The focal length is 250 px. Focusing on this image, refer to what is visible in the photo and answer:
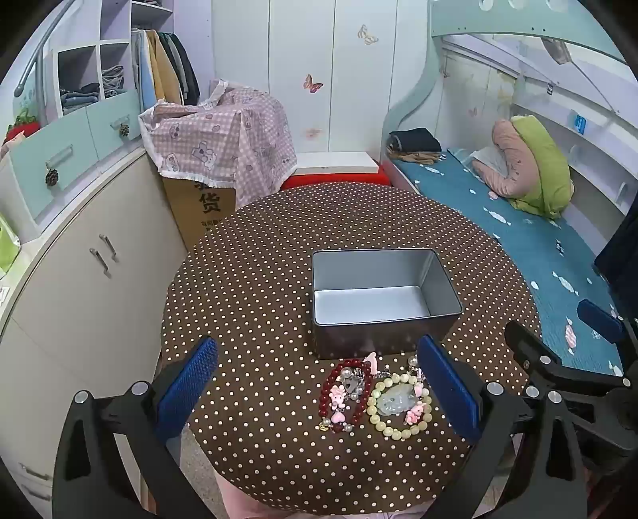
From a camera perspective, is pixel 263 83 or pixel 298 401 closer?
pixel 298 401

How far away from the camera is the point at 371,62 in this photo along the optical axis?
1.165 metres

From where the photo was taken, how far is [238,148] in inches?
32.66

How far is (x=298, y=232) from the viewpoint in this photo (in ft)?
1.334

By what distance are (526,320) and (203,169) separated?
1094mm

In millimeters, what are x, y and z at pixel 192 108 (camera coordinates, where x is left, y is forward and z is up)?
(632, 912, 788)

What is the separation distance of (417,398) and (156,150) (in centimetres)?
115.9

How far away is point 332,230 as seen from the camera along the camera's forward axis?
0.412 m

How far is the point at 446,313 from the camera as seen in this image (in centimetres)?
24.0

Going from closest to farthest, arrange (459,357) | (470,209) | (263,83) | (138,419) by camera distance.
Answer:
1. (138,419)
2. (459,357)
3. (470,209)
4. (263,83)

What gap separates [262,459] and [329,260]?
0.221m

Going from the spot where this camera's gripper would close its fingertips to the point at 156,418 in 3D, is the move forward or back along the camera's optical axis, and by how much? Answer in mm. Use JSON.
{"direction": "back", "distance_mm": 77}

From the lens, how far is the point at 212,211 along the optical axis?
3.496 ft

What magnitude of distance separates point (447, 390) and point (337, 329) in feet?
0.444

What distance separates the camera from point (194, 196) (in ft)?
3.270

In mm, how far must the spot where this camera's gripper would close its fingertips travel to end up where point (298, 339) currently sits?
147

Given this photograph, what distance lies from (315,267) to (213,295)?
14.7cm

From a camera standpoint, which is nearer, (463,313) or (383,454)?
(383,454)

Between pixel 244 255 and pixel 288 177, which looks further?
pixel 288 177

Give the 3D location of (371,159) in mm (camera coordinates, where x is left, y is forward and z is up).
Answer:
(-338, 1502, 714)

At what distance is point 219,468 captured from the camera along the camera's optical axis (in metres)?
0.159

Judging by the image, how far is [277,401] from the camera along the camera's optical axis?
0.216 m

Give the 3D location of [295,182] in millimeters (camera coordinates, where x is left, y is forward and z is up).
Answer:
(145, 1394, 505)

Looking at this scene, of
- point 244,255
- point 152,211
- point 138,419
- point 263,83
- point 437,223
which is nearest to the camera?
point 138,419

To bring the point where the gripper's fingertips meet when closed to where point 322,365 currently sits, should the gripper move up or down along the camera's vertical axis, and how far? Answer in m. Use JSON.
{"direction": "down", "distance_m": 0.067}

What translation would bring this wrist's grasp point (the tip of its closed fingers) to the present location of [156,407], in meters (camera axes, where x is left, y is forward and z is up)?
(0.052, -0.074, -0.009)

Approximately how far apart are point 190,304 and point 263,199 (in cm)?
27.4
